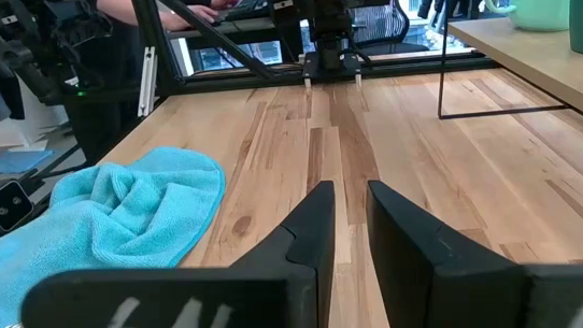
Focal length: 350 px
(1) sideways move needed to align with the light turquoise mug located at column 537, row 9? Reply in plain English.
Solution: Measured sideways from the fingers, the position of the light turquoise mug located at column 537, row 9 is 23.4 centimetres to the right.
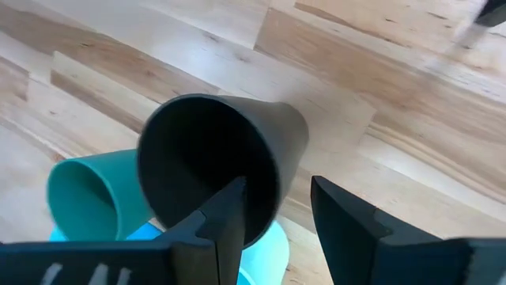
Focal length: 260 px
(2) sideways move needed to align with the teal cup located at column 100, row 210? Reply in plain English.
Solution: Measured sideways from the fingers, the position of the teal cup located at column 100, row 210 is 16.0 centimetres to the left.
